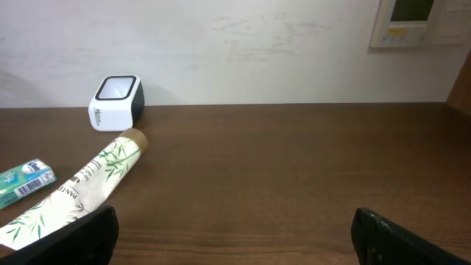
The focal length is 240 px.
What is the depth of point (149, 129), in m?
0.520
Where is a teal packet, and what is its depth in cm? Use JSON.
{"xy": [28, 177], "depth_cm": 34.3}
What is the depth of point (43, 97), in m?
0.624
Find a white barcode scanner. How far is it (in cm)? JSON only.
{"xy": [116, 104], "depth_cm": 49.1}
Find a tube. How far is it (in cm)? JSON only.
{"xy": [82, 193], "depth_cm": 29.6}
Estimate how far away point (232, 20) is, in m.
0.536
